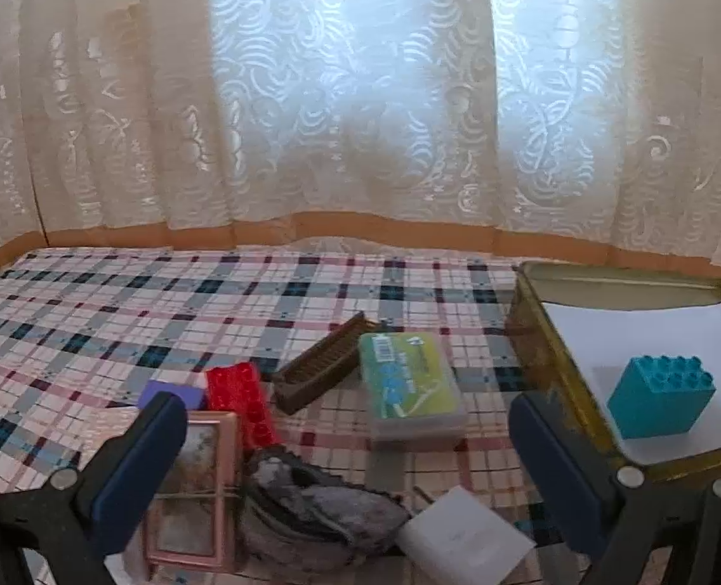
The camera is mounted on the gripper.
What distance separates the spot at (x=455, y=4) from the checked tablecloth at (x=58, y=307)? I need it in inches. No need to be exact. approx. 18 in
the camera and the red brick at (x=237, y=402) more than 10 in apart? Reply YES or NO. NO
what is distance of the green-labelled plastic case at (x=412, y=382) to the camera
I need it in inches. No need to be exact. approx. 8 in
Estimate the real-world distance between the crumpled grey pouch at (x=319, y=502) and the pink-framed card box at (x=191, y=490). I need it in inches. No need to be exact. approx. 2 in
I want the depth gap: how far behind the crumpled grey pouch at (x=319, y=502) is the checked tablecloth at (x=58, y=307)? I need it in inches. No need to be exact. approx. 7 in
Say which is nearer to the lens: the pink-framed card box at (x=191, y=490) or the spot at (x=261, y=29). the pink-framed card box at (x=191, y=490)
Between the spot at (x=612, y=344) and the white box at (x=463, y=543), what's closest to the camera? the white box at (x=463, y=543)
